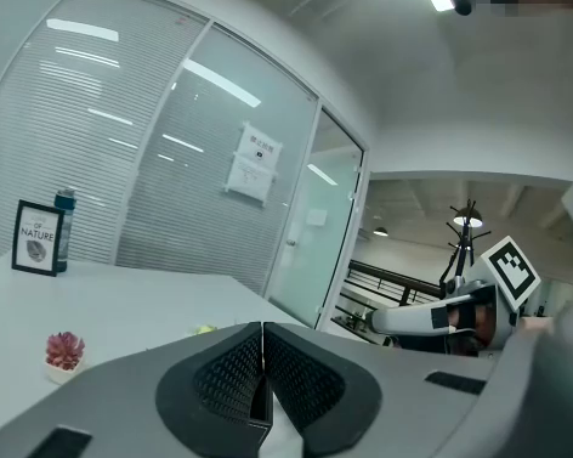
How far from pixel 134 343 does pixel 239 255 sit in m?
0.97

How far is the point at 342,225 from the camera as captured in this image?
2110mm

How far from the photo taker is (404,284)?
168.2cm

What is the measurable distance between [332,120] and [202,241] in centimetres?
173.4

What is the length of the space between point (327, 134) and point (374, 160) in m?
0.79

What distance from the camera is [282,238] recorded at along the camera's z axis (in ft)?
4.72

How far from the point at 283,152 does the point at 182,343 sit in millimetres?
1427

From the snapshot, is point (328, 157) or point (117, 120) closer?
point (117, 120)

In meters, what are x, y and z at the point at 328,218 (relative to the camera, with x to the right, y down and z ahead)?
(0.510, -0.133, 2.226)

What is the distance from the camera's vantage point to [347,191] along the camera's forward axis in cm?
214.5

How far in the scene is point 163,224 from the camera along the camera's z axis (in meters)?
0.89

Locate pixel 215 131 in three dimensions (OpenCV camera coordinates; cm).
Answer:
(-42.5, -60.7, 100.1)

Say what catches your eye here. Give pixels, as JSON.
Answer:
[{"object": "small pink potted plant", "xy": [63, 350]}]

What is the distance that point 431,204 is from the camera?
4008 mm

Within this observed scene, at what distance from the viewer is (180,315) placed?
1.435 feet

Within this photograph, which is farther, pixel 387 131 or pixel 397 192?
pixel 397 192

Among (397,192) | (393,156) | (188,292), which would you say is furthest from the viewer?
(397,192)

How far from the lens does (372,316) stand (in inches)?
7.12
